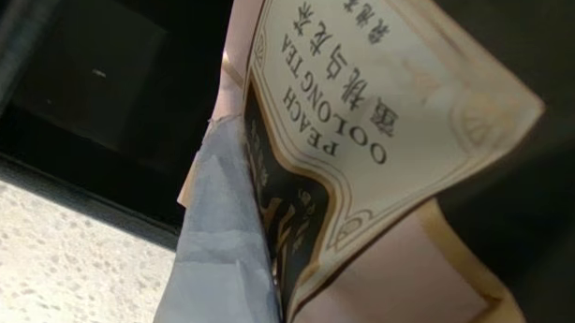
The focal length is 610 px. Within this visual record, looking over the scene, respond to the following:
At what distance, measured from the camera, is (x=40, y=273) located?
23.9cm

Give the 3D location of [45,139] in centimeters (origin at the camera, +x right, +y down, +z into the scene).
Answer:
(-8.5, -0.7, 20.7)

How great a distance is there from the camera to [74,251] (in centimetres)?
24.2

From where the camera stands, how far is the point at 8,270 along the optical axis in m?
0.233

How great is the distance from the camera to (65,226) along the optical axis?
23.7 centimetres

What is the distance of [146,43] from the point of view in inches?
8.35

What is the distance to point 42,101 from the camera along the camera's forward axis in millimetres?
206

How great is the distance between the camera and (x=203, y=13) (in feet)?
0.710

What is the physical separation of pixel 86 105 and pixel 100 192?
0.032 meters

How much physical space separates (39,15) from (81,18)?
0.064m

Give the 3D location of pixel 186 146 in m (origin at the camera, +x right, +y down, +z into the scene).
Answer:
(-0.039, -0.005, 0.233)

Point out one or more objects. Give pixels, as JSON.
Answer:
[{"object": "black-and-beige tea sachet", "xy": [383, 95]}]

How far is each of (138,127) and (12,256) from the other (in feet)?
0.244

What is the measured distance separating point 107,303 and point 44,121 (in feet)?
0.299

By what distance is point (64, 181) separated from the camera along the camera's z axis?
0.210 meters
